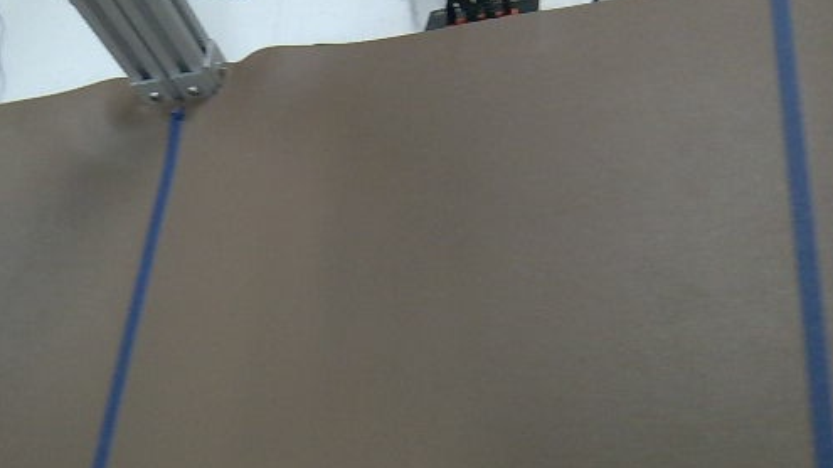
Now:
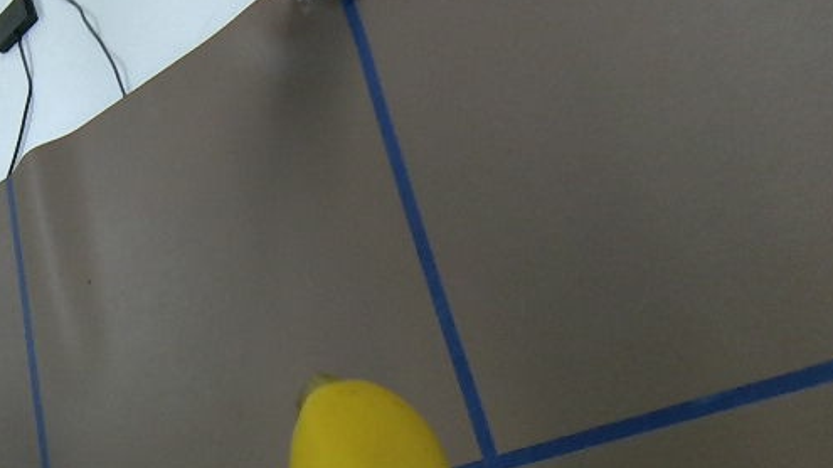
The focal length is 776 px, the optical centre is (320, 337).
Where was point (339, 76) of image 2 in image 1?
[131, 181]
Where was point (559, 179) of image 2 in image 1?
[251, 361]
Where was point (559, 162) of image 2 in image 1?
[258, 346]
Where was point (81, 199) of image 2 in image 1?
out of view
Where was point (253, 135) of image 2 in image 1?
[37, 198]
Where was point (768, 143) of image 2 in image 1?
[418, 410]
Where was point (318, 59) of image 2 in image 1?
[123, 158]
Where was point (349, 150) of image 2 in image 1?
[105, 251]
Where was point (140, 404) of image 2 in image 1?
out of view
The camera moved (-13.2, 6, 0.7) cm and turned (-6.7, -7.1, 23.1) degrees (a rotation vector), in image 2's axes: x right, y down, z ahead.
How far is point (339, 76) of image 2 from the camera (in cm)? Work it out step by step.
In image 1: (131, 181)
Lens distortion: small
Without the rotation = (131, 181) rotated by (6.7, 7.1, -23.1) degrees = (161, 161)
Shift in x = 161 - 339 = -178 px
Pixels from centre = 161 - 320 = -159 px
Depth = (focal length * move right - pixels from centre * move ahead) / shift = (776 * (-13.2) - (-159) * 0.7) / (-178) = (-10243.2 - (-111.3)) / (-178) = -10131.9 / (-178) = 56.9 cm
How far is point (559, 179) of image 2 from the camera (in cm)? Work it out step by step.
In image 1: (251, 361)
Lens distortion: small
Without the rotation = (251, 361) rotated by (6.7, 7.1, -23.1) degrees = (342, 278)
Shift in x = 342 - 559 = -217 px
Pixels from centre = 342 - 320 = 22 px
Depth = (focal length * move right - pixels from centre * move ahead) / shift = (776 * (-13.2) - 22 * 0.7) / (-217) = (-10243.2 - 15.4) / (-217) = -10258.6 / (-217) = 47.3 cm
